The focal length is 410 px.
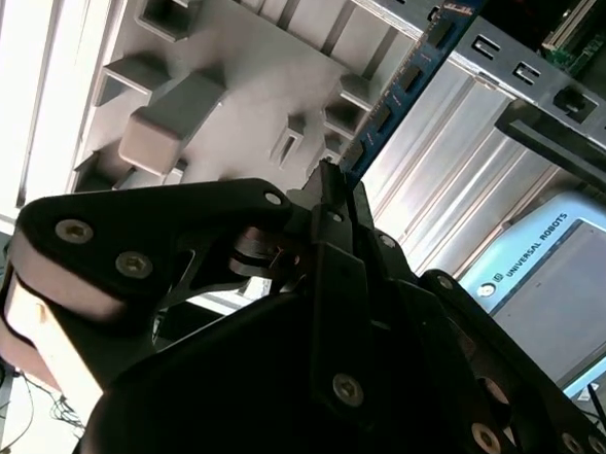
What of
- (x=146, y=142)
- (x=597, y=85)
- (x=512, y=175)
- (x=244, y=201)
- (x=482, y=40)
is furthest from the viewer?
(x=512, y=175)

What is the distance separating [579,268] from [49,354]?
1.512 ft

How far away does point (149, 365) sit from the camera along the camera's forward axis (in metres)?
0.06

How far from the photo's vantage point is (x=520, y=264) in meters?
0.39

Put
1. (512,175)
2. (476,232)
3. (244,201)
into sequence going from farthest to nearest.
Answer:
(476,232) → (512,175) → (244,201)

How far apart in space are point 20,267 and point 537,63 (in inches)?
7.51

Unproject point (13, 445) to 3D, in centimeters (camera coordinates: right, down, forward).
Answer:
(-131.7, 99.4, 187.5)

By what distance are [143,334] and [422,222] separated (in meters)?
0.36

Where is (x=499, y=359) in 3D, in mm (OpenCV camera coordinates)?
(49, 33, 100)

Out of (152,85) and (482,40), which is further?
(152,85)

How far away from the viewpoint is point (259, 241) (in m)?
0.11

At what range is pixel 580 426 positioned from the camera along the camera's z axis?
0.289 ft

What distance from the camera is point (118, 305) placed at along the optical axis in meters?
0.07

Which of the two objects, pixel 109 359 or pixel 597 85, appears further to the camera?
pixel 597 85

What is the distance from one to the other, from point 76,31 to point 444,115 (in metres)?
0.31

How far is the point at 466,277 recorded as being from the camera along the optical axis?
40.6 centimetres

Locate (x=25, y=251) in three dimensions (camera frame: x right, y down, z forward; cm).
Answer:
(-4.9, 0.4, 7.3)

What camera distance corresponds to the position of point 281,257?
11.6 cm

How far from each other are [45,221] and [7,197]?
40.5 cm

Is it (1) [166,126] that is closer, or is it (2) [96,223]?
(2) [96,223]

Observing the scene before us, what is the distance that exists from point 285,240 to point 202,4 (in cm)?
26.3

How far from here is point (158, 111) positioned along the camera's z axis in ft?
0.74

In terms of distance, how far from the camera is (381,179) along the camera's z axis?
0.38 m
